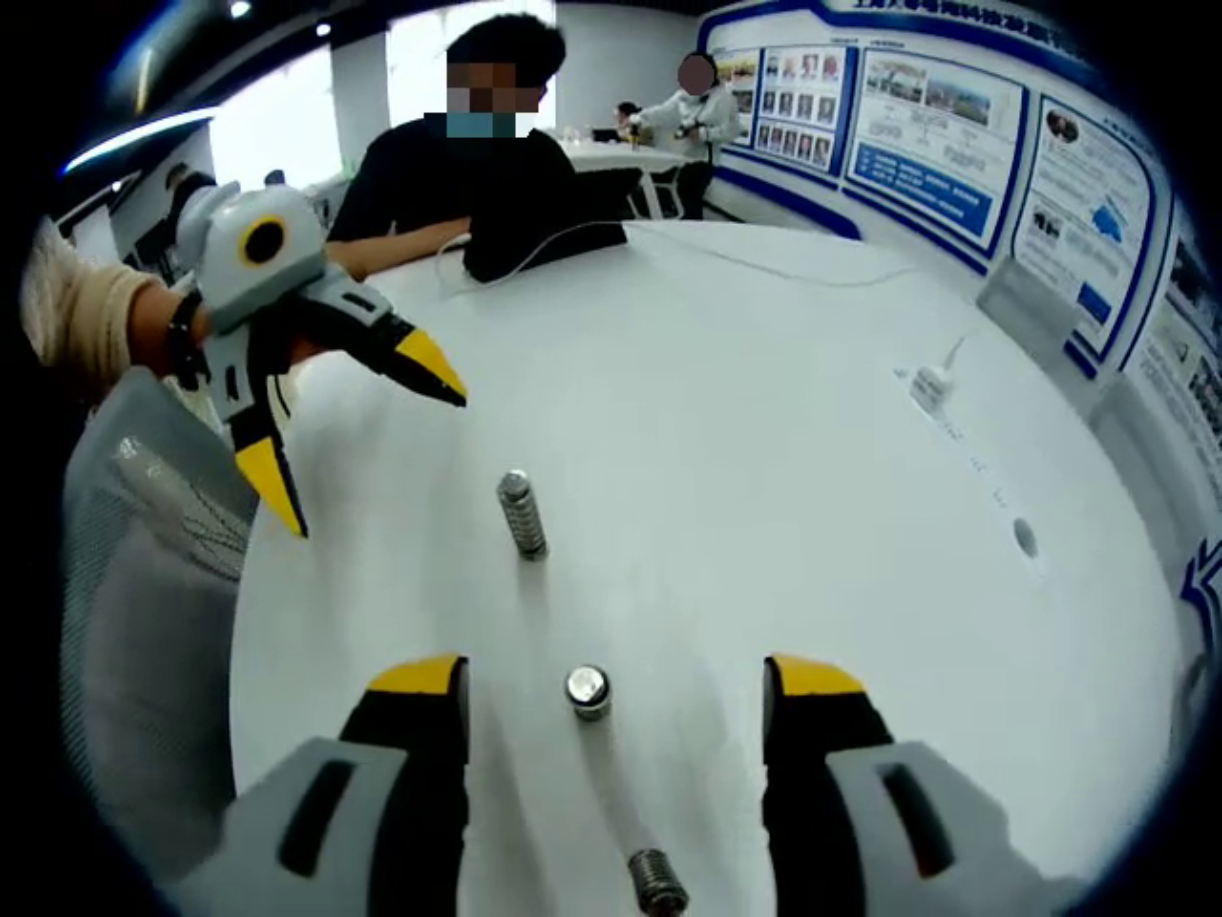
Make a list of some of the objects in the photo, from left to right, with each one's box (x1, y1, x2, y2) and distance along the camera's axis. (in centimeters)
white table: [231, 224, 1180, 915], 24.8 cm
metal bolt: [496, 470, 548, 560], 16.1 cm
white table: [559, 141, 689, 220], 144.3 cm
metal bolt: [565, 665, 611, 722], 11.1 cm
white power adapter: [909, 336, 966, 413], 27.9 cm

